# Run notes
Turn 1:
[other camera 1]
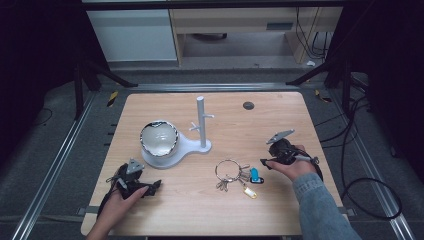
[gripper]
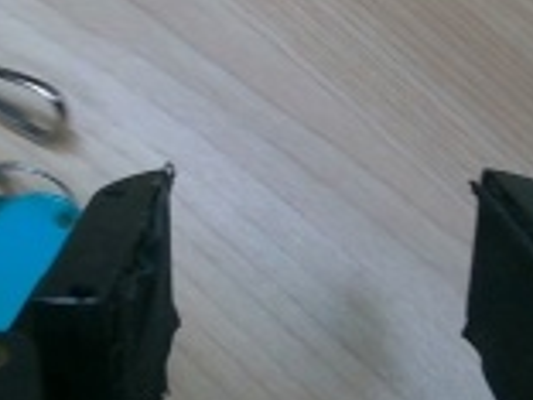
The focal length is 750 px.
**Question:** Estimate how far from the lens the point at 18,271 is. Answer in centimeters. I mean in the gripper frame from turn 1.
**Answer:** 13.8 cm

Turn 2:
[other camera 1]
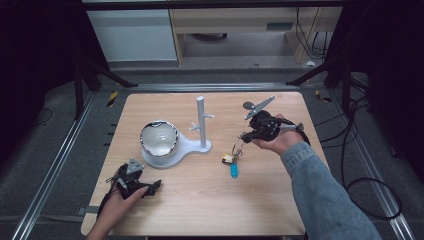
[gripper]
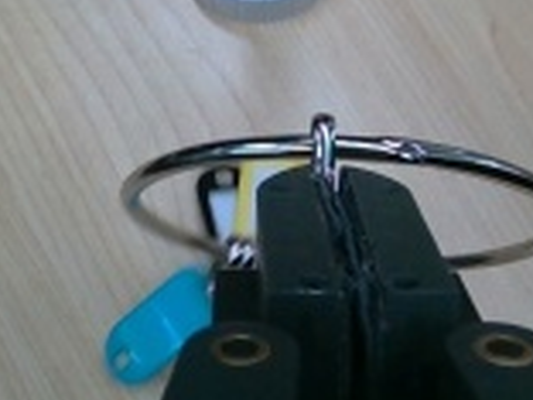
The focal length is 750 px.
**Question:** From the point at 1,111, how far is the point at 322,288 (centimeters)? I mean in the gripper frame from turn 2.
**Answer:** 21.8 cm

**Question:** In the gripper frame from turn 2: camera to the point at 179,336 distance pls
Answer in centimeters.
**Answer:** 23.3 cm

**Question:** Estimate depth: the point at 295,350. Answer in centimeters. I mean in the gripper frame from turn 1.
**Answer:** 14.5 cm

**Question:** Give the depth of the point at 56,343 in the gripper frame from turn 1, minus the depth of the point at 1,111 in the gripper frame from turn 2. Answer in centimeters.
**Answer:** -19.8 cm

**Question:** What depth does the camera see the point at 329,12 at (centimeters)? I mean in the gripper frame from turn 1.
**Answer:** 16.3 cm

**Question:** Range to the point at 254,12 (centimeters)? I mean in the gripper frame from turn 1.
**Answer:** 16.2 cm

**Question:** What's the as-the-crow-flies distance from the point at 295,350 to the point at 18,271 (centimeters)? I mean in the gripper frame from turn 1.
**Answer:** 5.5 cm

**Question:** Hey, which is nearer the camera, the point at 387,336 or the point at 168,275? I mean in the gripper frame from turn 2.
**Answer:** the point at 387,336

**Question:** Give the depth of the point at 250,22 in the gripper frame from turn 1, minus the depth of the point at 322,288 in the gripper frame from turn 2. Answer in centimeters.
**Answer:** 8.0 cm

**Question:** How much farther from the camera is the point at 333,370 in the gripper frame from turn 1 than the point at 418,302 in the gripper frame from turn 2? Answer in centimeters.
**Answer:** 6.5 cm

